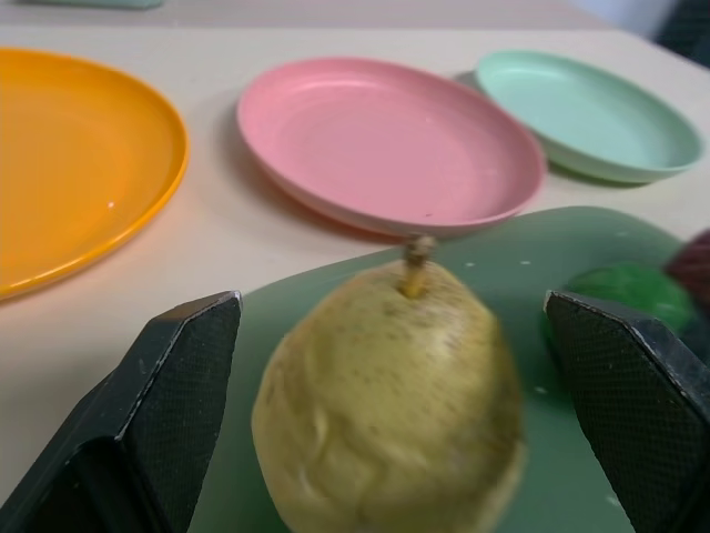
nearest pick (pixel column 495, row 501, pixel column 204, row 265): Pixel column 495, row 501
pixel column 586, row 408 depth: 3.3 inches
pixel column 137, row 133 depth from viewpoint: 9.9 inches
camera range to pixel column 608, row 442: 3.0 inches
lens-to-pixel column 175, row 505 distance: 2.6 inches
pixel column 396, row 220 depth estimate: 8.4 inches
